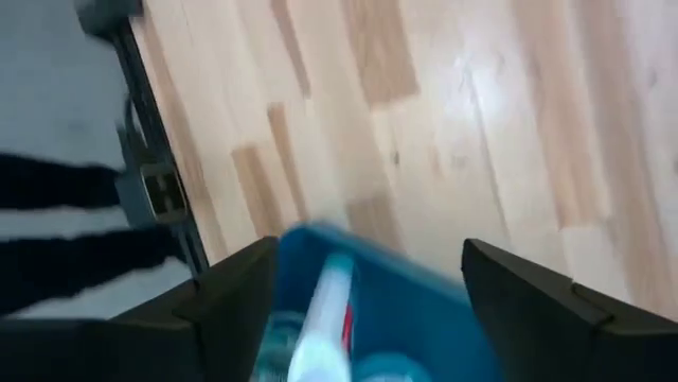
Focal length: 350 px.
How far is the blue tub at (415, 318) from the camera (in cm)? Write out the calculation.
Actual size ~ 9.9 cm
Edge pixels: (372, 354), (410, 262)
Size in pixels = sqrt((410 - 372)**2 + (354 - 262)**2) = 100 px
Depth = focal length * actual size / size in pixels = 350 * 9.9 / 100 = 34.6 cm
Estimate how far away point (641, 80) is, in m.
0.281
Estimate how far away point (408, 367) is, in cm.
32.2
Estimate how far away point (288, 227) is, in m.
0.324
